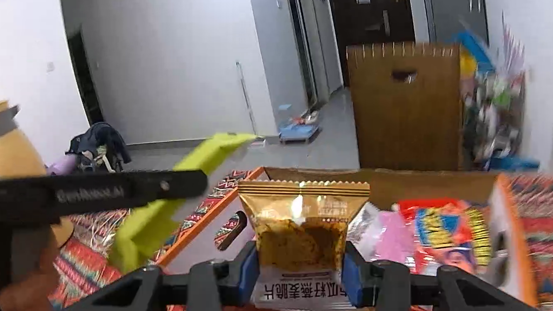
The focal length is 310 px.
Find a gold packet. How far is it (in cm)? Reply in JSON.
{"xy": [299, 221], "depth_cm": 12.4}
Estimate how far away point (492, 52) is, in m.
1.986
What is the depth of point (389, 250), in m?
0.282
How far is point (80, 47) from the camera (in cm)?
327.8
